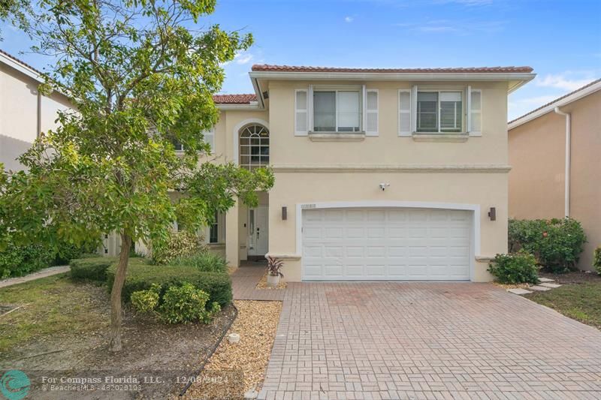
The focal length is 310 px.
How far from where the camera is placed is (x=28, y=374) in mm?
4207

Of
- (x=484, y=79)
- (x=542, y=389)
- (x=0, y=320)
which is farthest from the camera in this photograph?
(x=484, y=79)

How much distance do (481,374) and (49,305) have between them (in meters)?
8.67

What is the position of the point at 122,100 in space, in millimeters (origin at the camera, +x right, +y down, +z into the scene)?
(-2710, -1506, 4715)

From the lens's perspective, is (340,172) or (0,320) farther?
(340,172)

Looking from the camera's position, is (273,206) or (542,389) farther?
(273,206)

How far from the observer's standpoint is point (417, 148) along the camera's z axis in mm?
9805

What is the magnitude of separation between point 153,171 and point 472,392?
4.95 metres

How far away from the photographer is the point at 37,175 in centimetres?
362

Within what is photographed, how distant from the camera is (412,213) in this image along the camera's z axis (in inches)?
390

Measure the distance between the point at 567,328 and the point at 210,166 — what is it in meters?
7.36

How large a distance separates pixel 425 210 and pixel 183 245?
8016mm

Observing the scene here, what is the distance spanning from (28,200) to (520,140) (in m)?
17.9

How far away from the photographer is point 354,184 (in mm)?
9758

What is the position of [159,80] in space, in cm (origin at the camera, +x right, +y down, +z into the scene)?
(-212, -180, 467)

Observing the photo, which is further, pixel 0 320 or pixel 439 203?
pixel 439 203

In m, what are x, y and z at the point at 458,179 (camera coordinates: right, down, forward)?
(4.98, -0.64, 9.77)

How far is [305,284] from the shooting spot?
938 cm

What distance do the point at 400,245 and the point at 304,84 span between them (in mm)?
5904

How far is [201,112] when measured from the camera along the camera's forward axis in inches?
202

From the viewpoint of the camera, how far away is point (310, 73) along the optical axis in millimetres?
9375

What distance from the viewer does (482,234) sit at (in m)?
9.76

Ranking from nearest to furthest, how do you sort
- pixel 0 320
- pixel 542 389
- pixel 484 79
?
pixel 542 389, pixel 0 320, pixel 484 79
